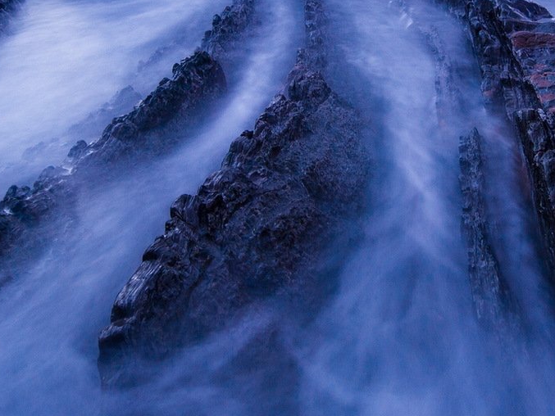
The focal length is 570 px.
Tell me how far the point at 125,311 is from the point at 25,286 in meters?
1.23

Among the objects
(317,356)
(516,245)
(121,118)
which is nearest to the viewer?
(317,356)

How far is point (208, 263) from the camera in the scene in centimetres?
430

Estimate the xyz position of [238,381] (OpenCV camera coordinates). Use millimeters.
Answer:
(-226, 1150, 3938)

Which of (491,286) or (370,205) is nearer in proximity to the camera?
(491,286)

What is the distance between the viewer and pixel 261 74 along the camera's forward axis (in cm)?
814

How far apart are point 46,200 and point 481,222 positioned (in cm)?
390

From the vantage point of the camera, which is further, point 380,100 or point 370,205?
point 380,100

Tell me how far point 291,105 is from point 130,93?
9.67ft

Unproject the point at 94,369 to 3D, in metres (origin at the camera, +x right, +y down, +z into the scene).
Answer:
(-1.22, 1.10, 4.15)

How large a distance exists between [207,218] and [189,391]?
1278mm

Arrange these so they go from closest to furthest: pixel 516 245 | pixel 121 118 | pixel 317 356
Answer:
pixel 317 356 < pixel 516 245 < pixel 121 118

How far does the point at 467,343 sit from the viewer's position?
13.6 feet

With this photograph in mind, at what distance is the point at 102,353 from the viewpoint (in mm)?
3989

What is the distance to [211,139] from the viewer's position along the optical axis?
21.6 ft

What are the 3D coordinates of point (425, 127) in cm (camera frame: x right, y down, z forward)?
(184, -99, 673)

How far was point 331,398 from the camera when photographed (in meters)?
3.87

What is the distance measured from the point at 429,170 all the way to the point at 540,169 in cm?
125

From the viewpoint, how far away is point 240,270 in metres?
4.37

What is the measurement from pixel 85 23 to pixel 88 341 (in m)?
8.77

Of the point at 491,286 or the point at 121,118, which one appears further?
the point at 121,118

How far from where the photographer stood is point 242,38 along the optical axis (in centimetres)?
944

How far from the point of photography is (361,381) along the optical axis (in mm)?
3985
